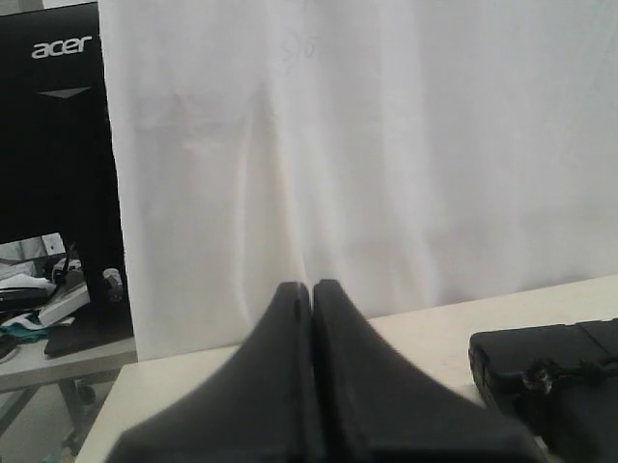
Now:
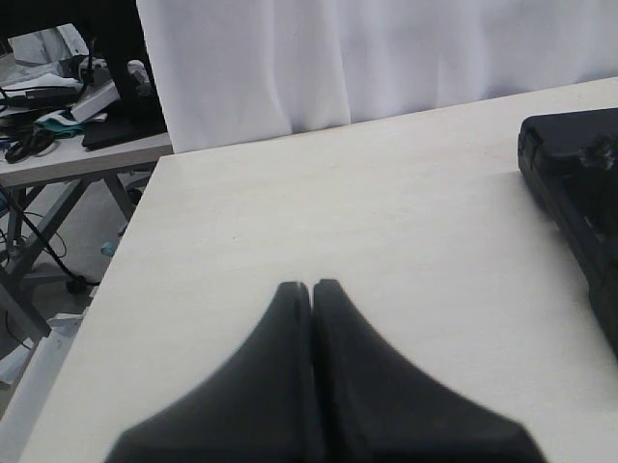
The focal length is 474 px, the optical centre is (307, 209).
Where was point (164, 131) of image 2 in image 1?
[130, 336]
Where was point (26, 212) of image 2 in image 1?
out of view
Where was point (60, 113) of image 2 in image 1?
[26, 316]
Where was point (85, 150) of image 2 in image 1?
[46, 358]
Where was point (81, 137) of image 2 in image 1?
[44, 342]
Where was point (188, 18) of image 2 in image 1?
[167, 237]
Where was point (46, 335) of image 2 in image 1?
out of view
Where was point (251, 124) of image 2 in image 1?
[218, 331]
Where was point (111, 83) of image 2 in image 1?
[84, 286]
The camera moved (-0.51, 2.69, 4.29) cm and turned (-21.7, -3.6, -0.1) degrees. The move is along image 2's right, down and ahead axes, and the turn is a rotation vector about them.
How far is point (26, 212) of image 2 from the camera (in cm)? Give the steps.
Match in image 1: out of view, so can't triangulate
Depth ≈ 113.8 cm
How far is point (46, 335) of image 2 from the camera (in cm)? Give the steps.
Match in image 1: out of view, so can't triangulate
Depth ≈ 103.0 cm
